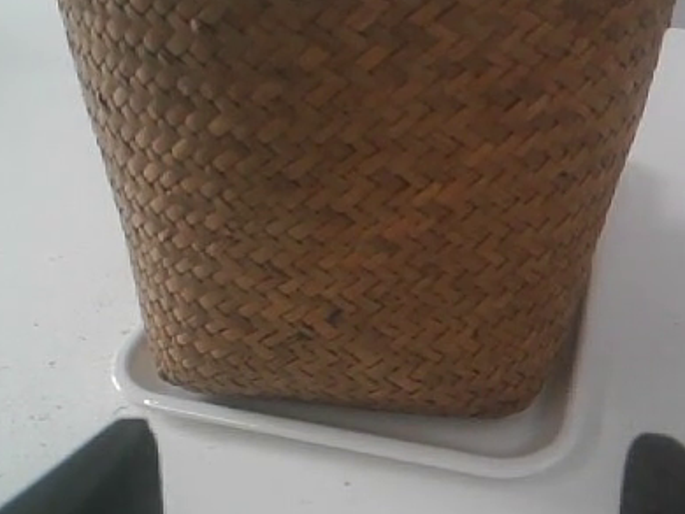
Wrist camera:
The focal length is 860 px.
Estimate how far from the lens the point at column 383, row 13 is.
It's about 21.8 centimeters away.

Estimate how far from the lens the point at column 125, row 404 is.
It's about 35.9 centimeters away.

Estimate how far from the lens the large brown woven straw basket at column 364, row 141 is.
It's about 24.5 centimeters away.

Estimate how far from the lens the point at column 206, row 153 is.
It's about 25.8 centimeters away.

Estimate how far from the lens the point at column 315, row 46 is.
It's about 22.5 centimeters away.

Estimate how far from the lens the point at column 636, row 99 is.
It's about 27.1 centimeters away.

